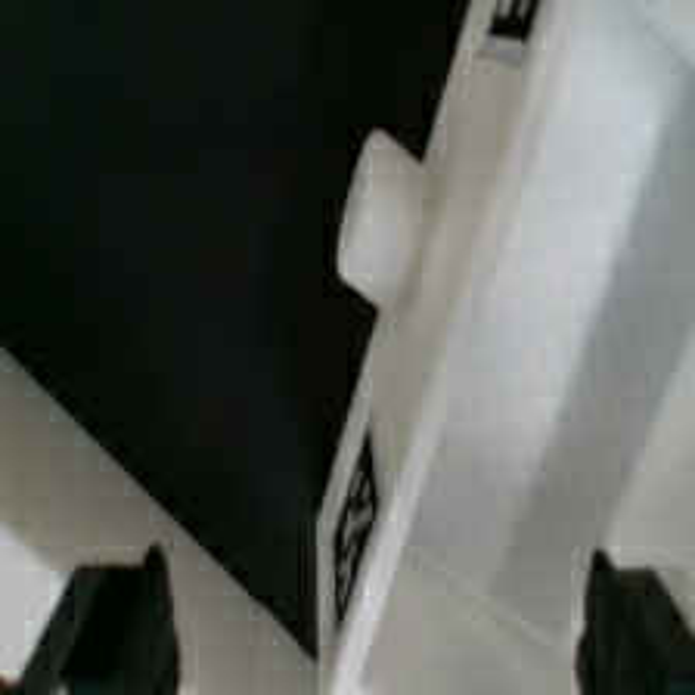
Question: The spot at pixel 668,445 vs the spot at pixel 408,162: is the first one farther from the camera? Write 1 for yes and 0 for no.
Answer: 1

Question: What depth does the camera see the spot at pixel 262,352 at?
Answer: 13 cm.

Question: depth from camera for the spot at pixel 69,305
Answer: 12 cm.

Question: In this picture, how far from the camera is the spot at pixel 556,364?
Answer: 13 cm.

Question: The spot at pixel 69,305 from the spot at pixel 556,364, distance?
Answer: 13 cm.

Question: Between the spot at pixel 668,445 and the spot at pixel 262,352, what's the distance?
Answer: 12 cm.

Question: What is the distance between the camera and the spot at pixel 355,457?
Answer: 12 cm.

